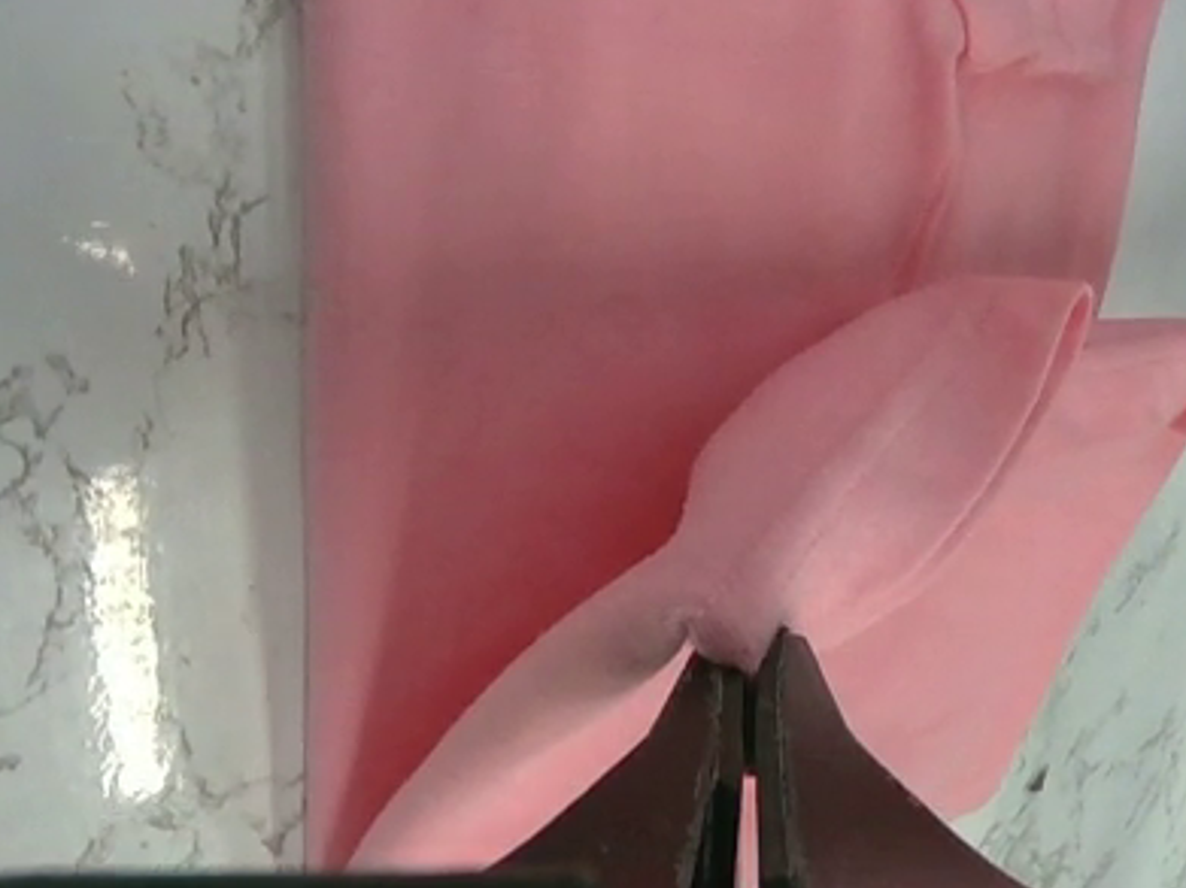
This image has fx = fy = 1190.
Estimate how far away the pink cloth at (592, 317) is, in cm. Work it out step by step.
Actual size ≈ 13.2 cm
Edge pixels: (315, 320), (1091, 313)
Size in pixels = sqrt((1091 - 315)^2 + (320 - 313)^2) = 776 px
Distance = focal length * actual size / size in pixels = 1190 * 13.2 / 776 = 20.2 cm
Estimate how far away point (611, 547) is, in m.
0.222
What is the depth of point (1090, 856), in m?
0.451
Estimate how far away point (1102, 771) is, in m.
0.432
